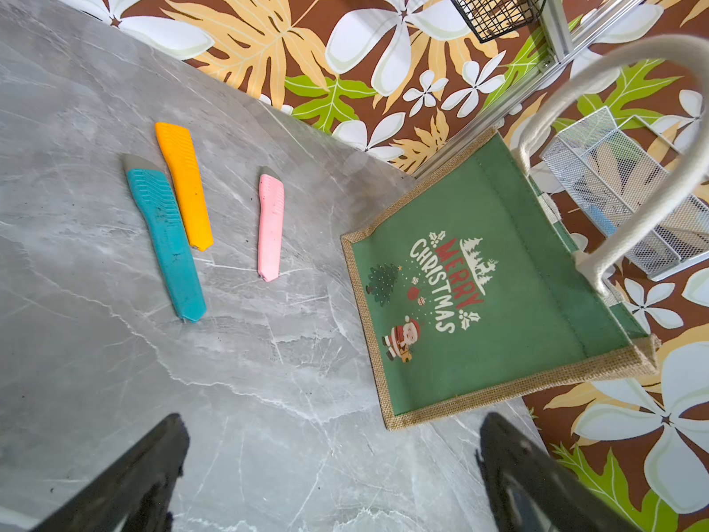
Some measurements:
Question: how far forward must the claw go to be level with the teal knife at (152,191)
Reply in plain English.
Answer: The axial distance from the jaws to the teal knife at (152,191) is 20.8 cm.

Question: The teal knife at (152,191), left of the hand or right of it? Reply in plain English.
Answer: To line up with the teal knife at (152,191), the gripper must shift left.

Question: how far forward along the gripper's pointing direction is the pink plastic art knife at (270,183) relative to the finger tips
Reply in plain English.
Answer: The remaining forward travel before the fingers are even with the pink plastic art knife at (270,183) is 32.4 cm.

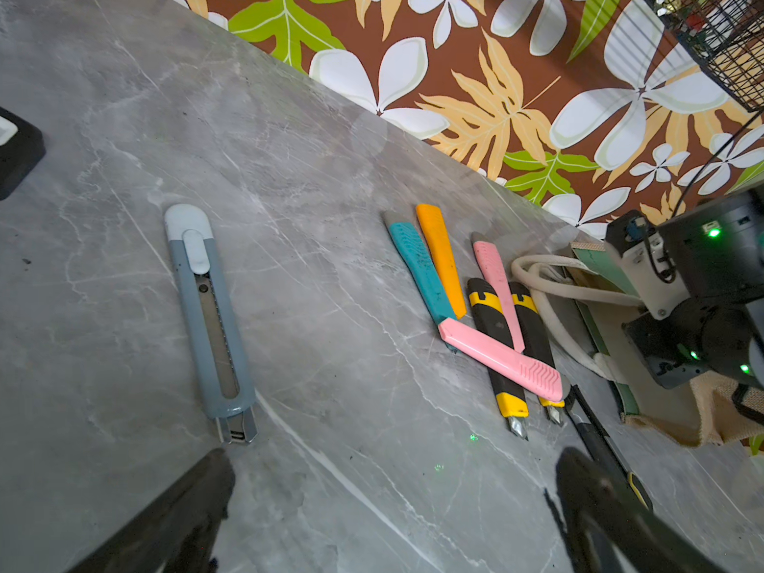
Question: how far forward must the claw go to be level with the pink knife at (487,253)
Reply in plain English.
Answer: The axial distance from the jaws to the pink knife at (487,253) is 33.0 cm.

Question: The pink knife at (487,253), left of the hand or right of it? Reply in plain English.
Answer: To line up with the pink knife at (487,253), the gripper must shift right.

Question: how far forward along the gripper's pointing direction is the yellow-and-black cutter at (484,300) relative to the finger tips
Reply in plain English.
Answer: The remaining forward travel before the fingers are even with the yellow-and-black cutter at (484,300) is 25.3 cm.

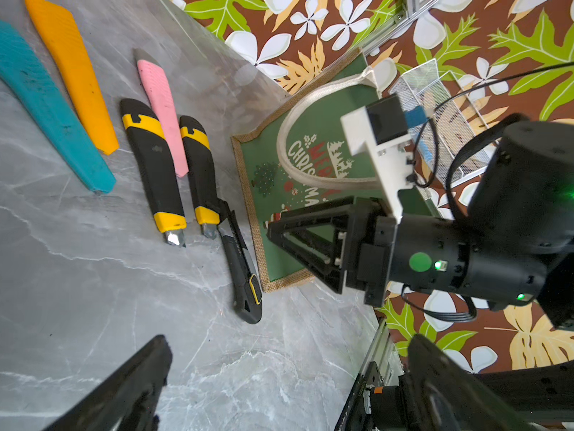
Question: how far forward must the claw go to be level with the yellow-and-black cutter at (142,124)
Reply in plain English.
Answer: The axial distance from the jaws to the yellow-and-black cutter at (142,124) is 20.9 cm.

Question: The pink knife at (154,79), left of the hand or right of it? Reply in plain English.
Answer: To line up with the pink knife, the gripper must shift left.

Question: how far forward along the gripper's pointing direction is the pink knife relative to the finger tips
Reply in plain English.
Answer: The remaining forward travel before the fingers are even with the pink knife is 27.6 cm.

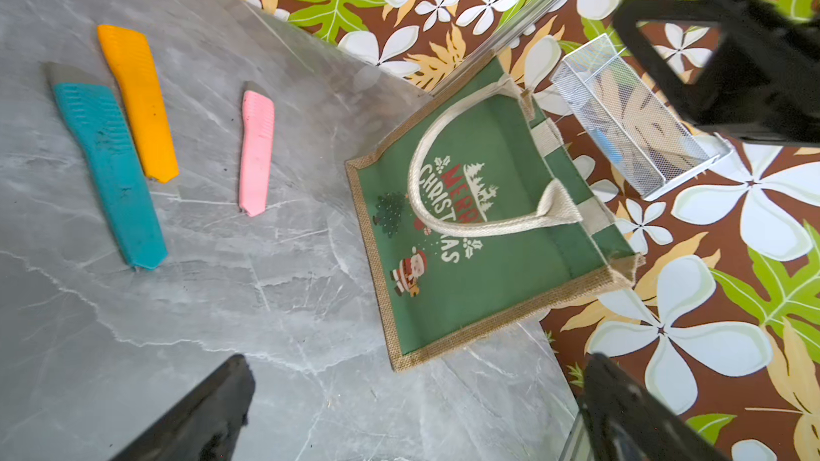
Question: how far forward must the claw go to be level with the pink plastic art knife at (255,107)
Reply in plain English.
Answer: The axial distance from the jaws to the pink plastic art knife at (255,107) is 30.5 cm.

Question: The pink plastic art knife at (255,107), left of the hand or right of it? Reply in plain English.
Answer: To line up with the pink plastic art knife at (255,107), the gripper must shift left.

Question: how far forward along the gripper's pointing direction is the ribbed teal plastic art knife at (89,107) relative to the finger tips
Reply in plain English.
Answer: The remaining forward travel before the fingers are even with the ribbed teal plastic art knife at (89,107) is 18.2 cm.

